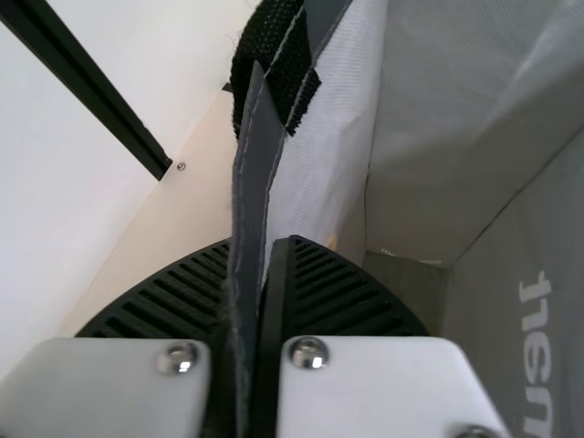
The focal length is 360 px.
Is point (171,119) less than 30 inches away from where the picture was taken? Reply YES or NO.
YES
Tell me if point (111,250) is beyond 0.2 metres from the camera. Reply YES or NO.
YES
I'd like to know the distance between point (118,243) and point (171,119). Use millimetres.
199
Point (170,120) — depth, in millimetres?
530
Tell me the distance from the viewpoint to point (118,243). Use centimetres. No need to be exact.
52
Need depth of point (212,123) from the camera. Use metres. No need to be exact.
0.58
